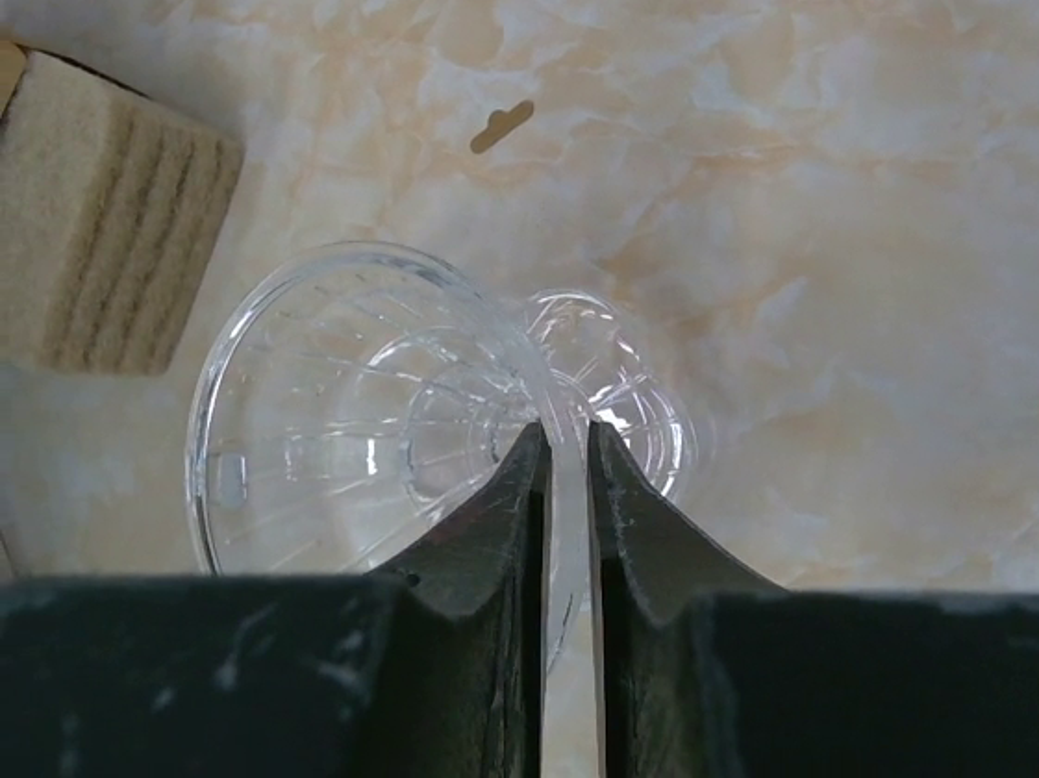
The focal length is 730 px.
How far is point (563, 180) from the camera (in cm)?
22.9
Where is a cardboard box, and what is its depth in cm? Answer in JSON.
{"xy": [112, 223], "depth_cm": 23.8}
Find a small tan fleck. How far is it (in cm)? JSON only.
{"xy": [500, 125], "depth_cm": 23.7}
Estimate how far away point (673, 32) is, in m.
0.22
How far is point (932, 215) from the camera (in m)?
0.19
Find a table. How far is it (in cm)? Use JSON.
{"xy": [889, 167], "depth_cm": 19.8}
